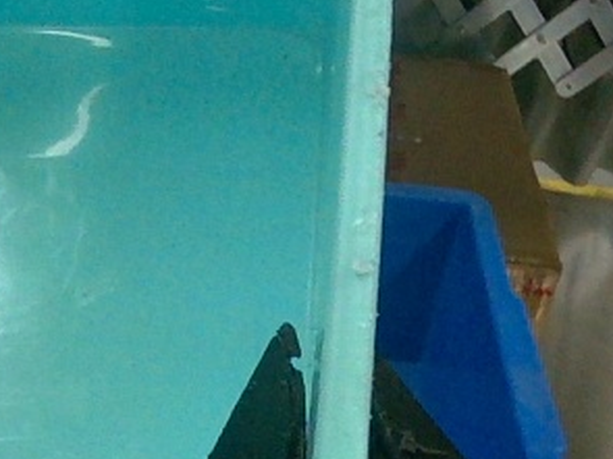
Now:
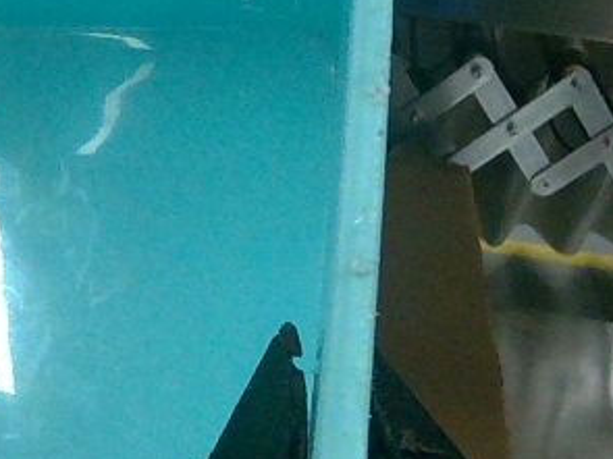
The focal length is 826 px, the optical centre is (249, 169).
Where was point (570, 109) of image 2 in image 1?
[589, 22]
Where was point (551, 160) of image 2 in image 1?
[573, 66]
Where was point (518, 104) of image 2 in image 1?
[546, 18]
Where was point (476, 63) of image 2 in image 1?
out of view
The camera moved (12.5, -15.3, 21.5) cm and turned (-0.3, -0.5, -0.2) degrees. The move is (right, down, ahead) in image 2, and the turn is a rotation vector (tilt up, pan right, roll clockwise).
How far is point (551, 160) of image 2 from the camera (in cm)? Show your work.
Match in image 1: (573, 66)
Lens distortion: small
With the camera's turn undone = (573, 66) rotated by (0.3, 0.5, 0.2) degrees = (582, 62)
Disparity in y = 62 − 160 = -98 px
Pixels from centre = 62 − 169 = -107 px
Depth = (focal length × move down − pixels from centre × move ahead) ÷ disparity = (826 × (-15.3) − (-107) × 21.5) ÷ (-98) = (-12637.8 − (-2300.5)) ÷ (-98) = -10337.3 ÷ (-98) = 105.5 cm
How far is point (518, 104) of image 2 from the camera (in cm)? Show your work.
Match in image 1: (546, 18)
Lens distortion: small
With the camera's turn undone = (546, 18) rotated by (0.3, 0.5, 0.2) degrees = (555, 14)
Disparity in y = 14 − 104 = -90 px
Pixels from centre = 14 − 169 = -155 px
Depth = (focal length × move down − pixels from centre × move ahead) ÷ disparity = (826 × (-15.3) − (-155) × 21.5) ÷ (-90) = (-12637.8 − (-3332.5)) ÷ (-90) = -9305.3 ÷ (-90) = 103.4 cm
